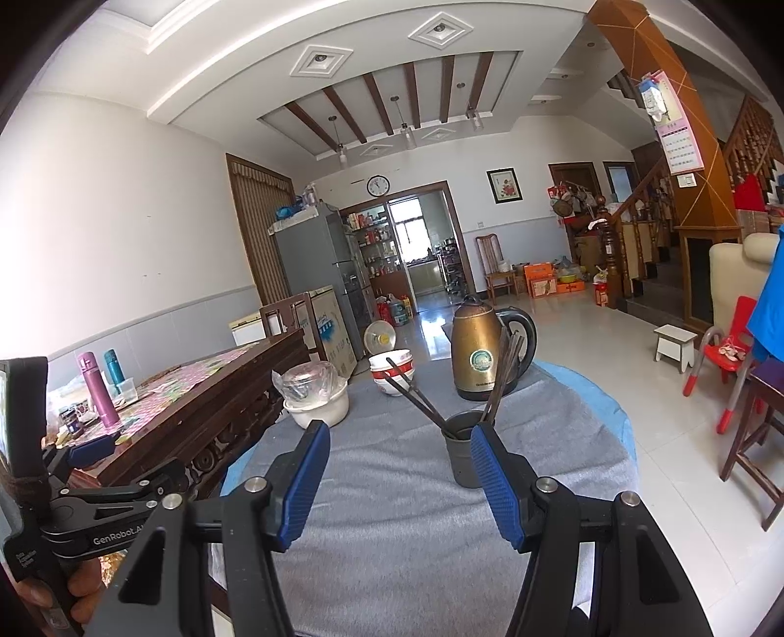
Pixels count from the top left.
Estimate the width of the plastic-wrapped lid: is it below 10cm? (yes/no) no
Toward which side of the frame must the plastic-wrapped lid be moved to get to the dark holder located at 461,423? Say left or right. right
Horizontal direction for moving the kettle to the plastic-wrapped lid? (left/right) left
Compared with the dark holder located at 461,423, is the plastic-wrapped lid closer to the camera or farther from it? farther
